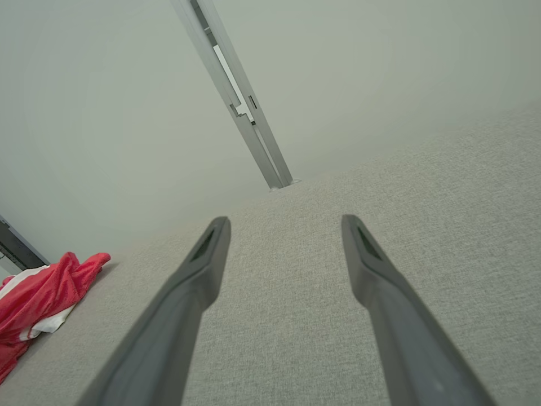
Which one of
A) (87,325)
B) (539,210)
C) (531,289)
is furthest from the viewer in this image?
(87,325)

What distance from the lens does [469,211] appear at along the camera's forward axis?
0.258 metres

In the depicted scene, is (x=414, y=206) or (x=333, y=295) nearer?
(x=333, y=295)

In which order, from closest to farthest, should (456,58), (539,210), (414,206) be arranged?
(539,210) → (414,206) → (456,58)

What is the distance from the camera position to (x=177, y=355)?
0.063 m

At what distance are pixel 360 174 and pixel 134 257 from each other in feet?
1.395

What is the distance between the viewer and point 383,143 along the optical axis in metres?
0.719

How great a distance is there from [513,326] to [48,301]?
56.4 centimetres

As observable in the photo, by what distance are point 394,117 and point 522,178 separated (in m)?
0.466

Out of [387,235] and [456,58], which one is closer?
[387,235]

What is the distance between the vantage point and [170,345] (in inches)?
2.45

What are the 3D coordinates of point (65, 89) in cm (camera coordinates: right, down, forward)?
(-55.0, -30.6, 73.8)

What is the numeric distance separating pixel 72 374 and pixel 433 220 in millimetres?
437

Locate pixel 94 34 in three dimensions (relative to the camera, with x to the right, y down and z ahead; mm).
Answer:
(-426, -410, 663)

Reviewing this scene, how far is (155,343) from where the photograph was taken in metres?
0.061

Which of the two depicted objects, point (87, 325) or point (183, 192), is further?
point (183, 192)

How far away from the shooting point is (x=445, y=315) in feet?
0.638

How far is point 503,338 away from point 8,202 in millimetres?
1328

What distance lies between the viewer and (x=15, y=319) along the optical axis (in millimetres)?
389

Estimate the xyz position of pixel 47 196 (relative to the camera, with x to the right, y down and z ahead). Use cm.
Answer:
(-75.0, -2.2, 92.8)

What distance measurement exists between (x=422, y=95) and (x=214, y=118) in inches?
20.45

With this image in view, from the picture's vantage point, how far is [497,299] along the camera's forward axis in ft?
0.615

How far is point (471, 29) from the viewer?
0.572m
